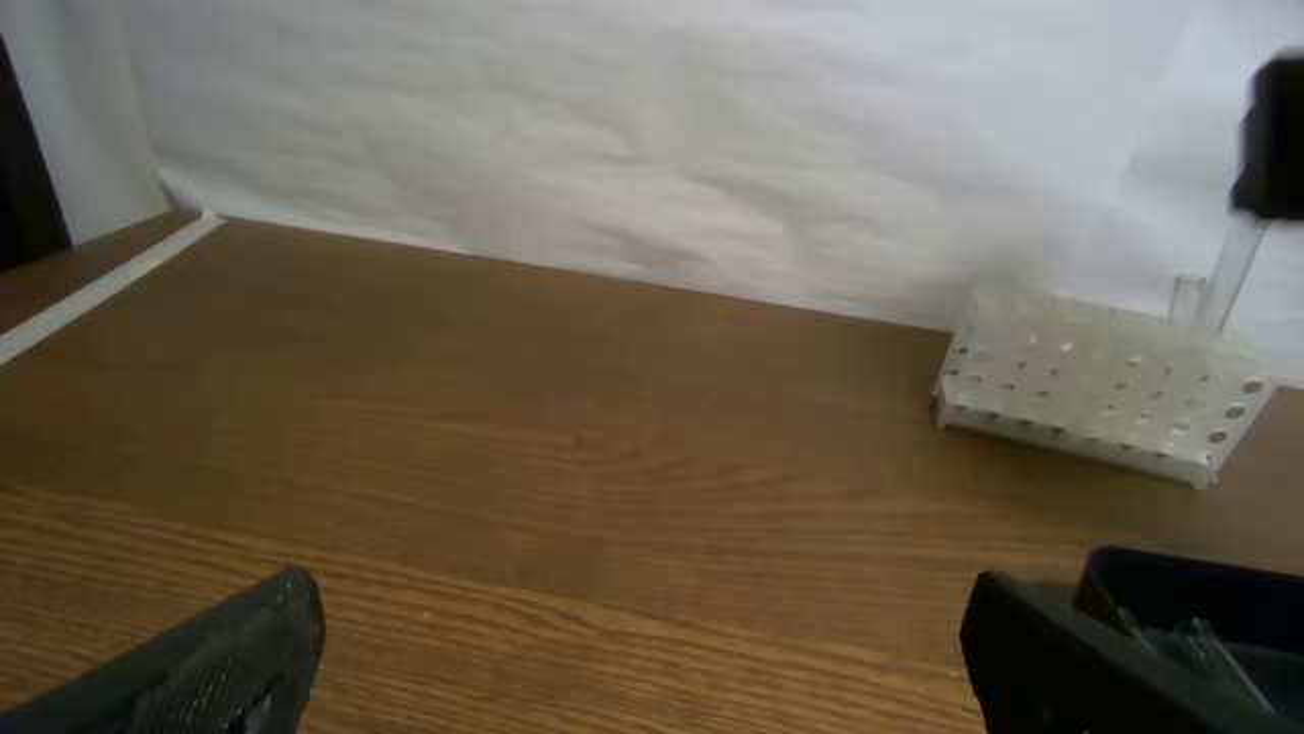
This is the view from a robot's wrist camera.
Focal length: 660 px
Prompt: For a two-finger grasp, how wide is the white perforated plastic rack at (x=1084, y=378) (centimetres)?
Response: approximately 10.0cm

